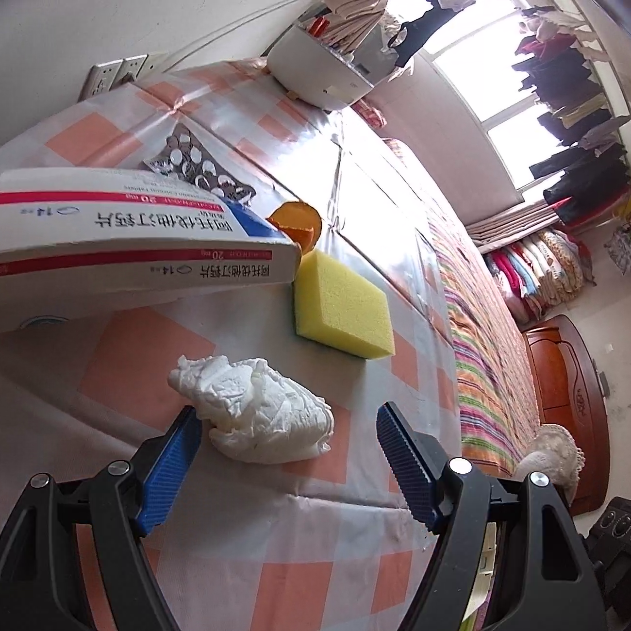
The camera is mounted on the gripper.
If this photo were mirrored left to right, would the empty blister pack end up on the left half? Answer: no
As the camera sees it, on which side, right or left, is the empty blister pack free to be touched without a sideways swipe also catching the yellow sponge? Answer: left
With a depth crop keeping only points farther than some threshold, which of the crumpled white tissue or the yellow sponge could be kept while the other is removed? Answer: the yellow sponge
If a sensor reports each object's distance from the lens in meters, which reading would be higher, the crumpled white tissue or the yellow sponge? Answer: the yellow sponge
